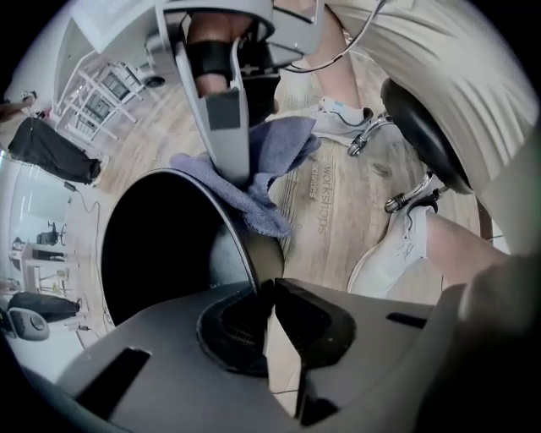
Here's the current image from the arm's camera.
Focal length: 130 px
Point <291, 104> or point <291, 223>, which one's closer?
Point <291, 223>
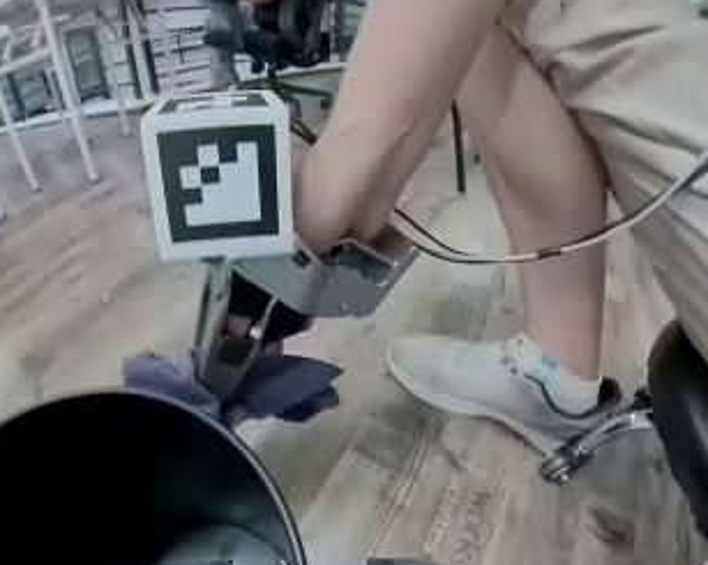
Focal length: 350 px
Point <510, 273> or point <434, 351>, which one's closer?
Point <434, 351>
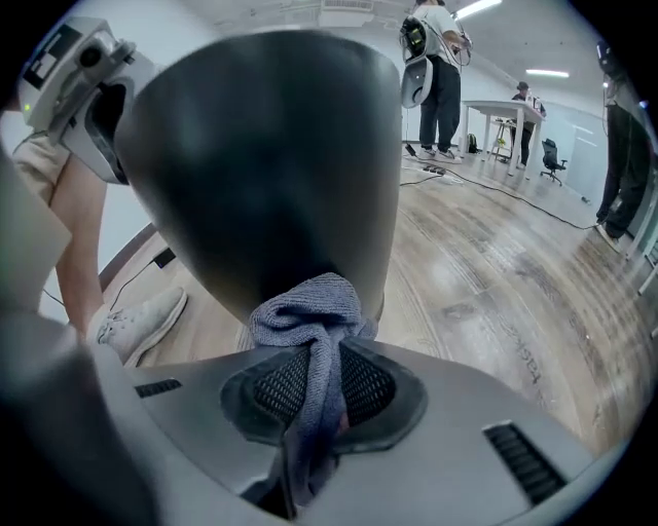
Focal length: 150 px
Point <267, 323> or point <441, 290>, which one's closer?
Point <267, 323>
